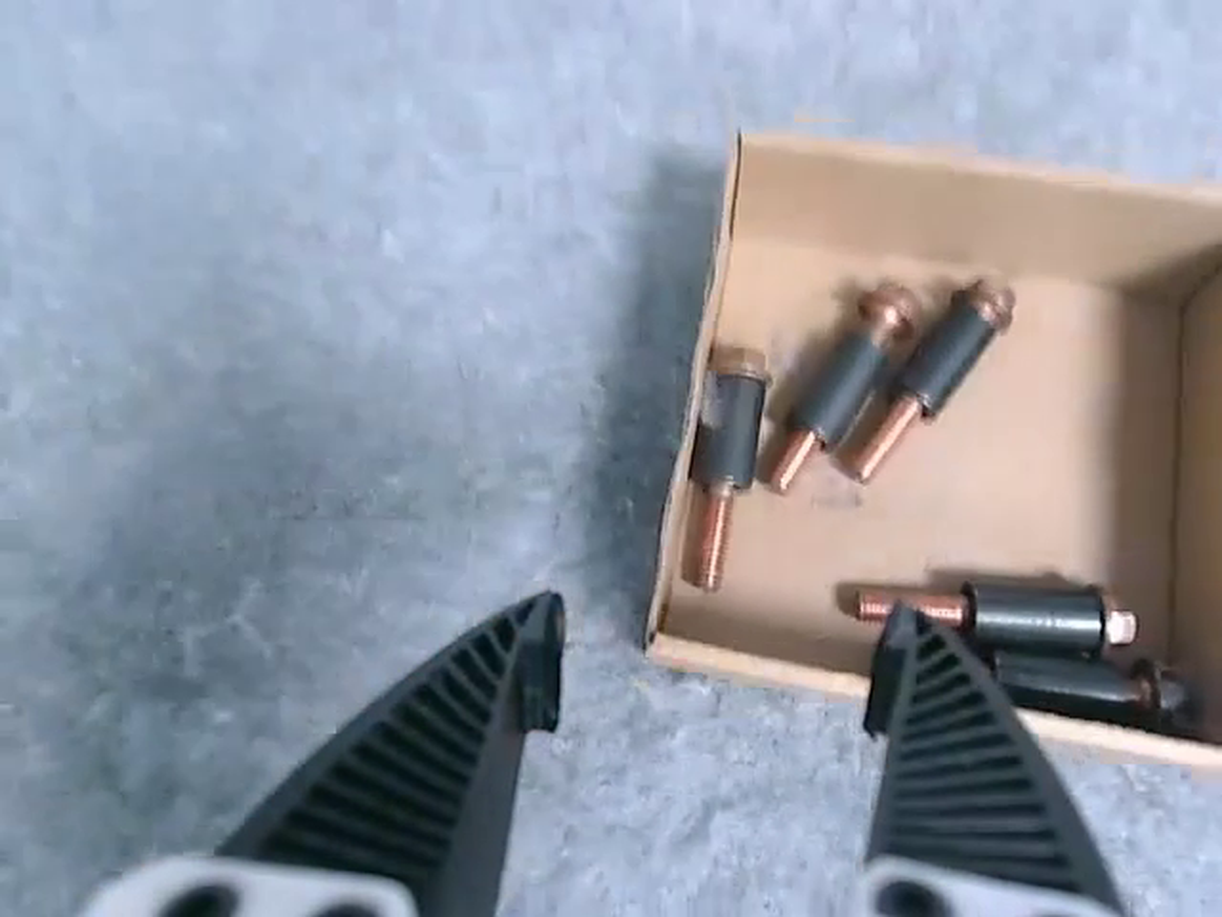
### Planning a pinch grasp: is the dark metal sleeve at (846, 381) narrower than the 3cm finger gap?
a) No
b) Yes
b

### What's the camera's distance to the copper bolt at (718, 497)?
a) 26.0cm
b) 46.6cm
a

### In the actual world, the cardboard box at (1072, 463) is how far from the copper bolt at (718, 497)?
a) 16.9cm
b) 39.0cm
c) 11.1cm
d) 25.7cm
c

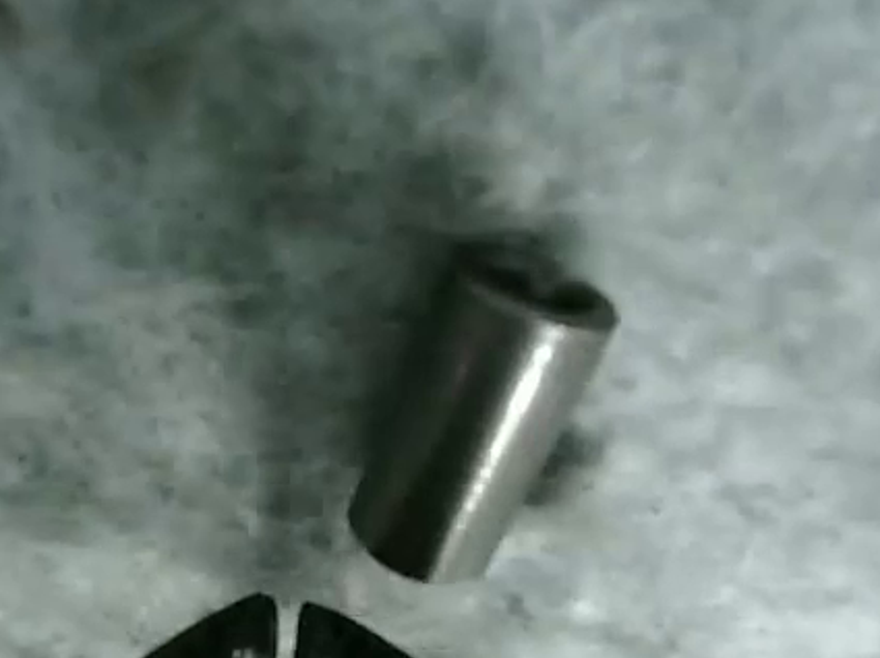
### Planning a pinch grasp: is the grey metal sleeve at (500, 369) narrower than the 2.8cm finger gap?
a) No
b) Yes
b

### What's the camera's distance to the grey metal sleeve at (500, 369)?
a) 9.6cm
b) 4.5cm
a

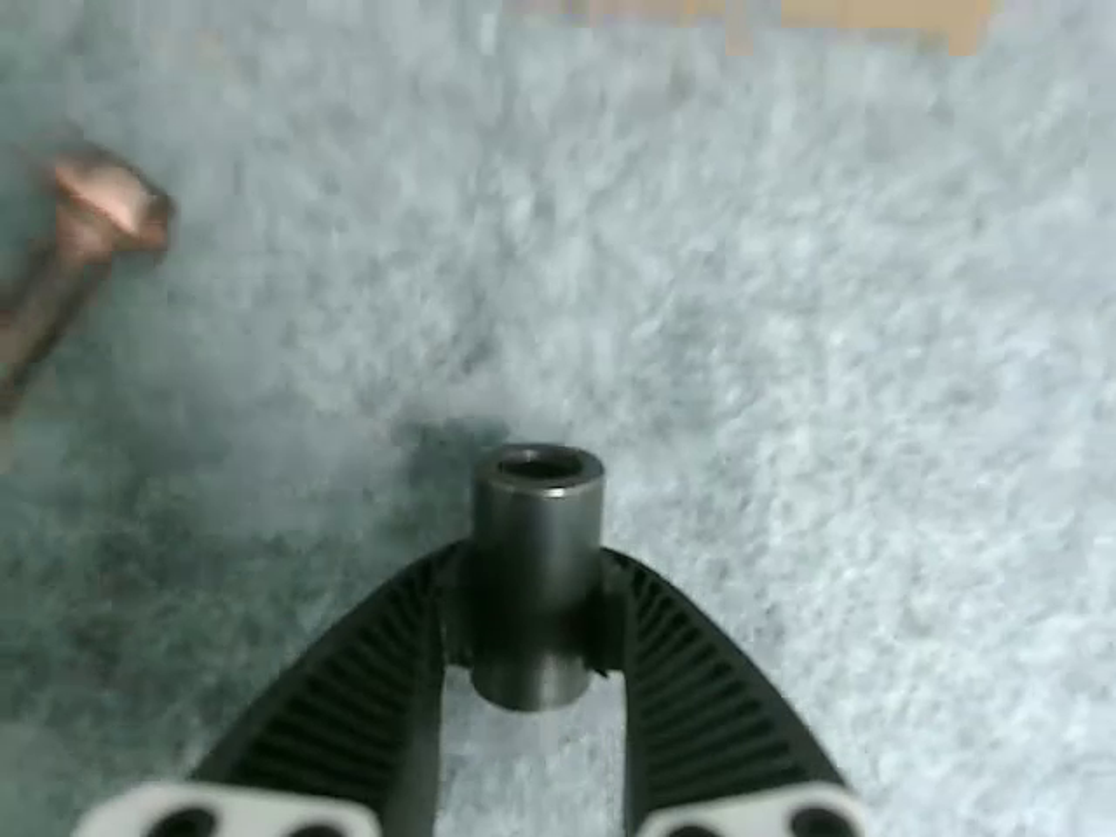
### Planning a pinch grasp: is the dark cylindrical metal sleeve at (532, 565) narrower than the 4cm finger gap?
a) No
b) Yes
b

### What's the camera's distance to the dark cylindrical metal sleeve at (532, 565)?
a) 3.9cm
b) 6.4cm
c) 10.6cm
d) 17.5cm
c

